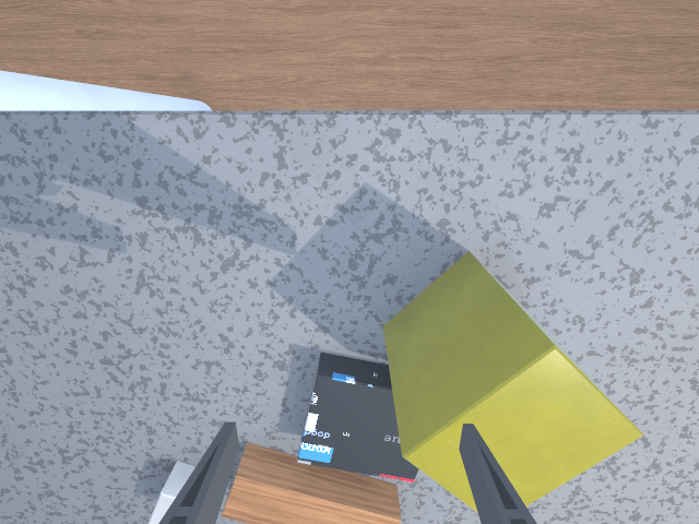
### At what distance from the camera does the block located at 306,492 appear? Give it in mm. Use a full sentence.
Relative to the camera, the block located at 306,492 sits at a depth of 239 mm.

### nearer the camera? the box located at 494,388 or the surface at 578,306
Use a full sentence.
Of the two, the box located at 494,388 and the surface at 578,306, the one nearest the camera is the box located at 494,388.

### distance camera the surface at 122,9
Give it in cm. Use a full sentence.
Seen from the camera, the surface at 122,9 lies at a depth of 80.1 cm.

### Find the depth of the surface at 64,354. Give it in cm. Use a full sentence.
The estimated depth of the surface at 64,354 from the camera is 23.2 cm.

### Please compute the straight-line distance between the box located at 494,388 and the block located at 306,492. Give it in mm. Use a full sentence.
In the real scene, the box located at 494,388 and the block located at 306,492 are separated by 177 mm, point to point.

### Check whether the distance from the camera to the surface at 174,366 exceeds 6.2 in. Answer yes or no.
Yes

